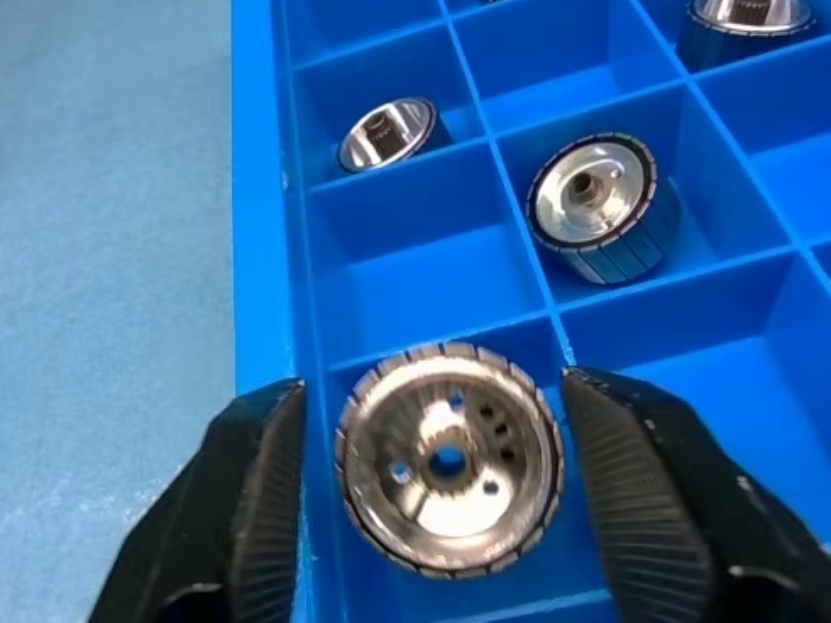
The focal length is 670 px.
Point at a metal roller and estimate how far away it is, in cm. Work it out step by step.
Pixel: (451, 476)
Opposite edges: (440, 346), (459, 576)
Span in the image = sqrt((459 - 440)^2 + (576 - 346)^2) = 231 px
True span ≈ 4.3 cm
Distance = focal length * true span / span in the image = 670 * 4.3 / 231 = 12.5 cm
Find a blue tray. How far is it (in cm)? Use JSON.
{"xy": [774, 317], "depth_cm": 15.1}
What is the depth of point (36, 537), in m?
0.20
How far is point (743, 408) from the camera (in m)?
0.15
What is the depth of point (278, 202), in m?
0.16
